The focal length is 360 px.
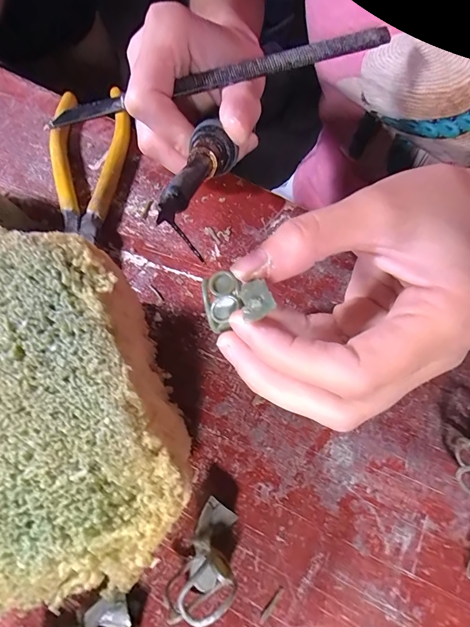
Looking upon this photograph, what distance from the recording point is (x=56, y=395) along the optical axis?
0.348 feet

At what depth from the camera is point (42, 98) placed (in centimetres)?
25.1

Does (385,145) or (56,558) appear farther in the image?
(385,145)

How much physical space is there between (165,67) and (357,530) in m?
0.207

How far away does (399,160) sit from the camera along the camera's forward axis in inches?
10.82

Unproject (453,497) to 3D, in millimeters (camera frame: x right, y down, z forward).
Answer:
(82, 69, 134)

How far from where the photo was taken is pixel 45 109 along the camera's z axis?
9.68 inches

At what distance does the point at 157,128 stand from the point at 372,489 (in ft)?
0.590

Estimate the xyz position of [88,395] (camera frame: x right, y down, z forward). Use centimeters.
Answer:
(-4.3, 2.4, 10.6)

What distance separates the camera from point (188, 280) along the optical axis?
181mm

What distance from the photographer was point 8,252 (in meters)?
0.116

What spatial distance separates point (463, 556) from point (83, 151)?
276 mm

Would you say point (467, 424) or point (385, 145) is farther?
point (385, 145)

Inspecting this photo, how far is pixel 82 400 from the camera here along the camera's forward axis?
0.346 ft

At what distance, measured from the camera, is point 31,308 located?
11.2cm

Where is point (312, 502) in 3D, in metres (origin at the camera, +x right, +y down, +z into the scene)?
(0.030, 0.072, 0.136)

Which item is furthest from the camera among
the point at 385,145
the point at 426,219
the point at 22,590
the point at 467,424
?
the point at 385,145

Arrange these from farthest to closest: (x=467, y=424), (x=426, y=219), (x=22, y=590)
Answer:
(x=467, y=424), (x=426, y=219), (x=22, y=590)

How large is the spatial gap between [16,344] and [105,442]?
4.2cm

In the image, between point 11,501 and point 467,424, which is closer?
point 11,501

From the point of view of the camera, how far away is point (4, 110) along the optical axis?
0.816ft

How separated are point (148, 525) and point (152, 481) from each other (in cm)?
1.1

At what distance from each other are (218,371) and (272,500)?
0.184ft
